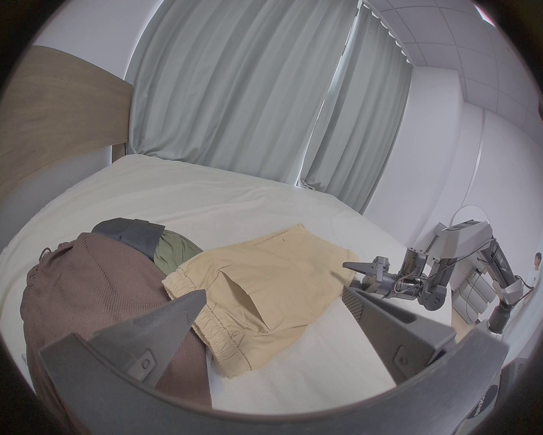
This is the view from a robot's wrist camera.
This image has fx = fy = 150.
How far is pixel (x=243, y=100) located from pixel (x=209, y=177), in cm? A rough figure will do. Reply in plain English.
Pixel (x=243, y=100) and pixel (x=209, y=177) sit about 63 cm from each other.

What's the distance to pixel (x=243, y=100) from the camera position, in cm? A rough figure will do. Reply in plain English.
The distance from the camera to pixel (x=243, y=100) is 87 cm.

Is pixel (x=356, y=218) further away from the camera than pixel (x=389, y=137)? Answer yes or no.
no

